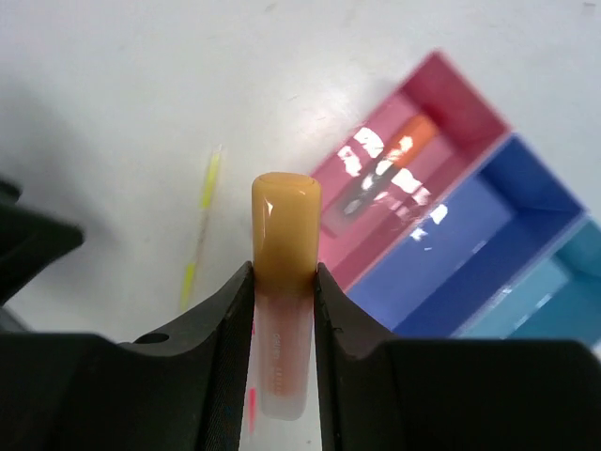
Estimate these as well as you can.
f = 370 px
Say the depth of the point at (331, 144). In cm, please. approximately 30.8cm
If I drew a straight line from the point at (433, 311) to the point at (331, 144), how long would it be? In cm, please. approximately 16.0cm
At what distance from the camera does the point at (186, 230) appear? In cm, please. approximately 31.6cm
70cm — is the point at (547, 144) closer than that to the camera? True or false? true
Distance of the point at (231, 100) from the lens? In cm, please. approximately 30.5cm
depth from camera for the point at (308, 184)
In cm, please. approximately 12.0cm
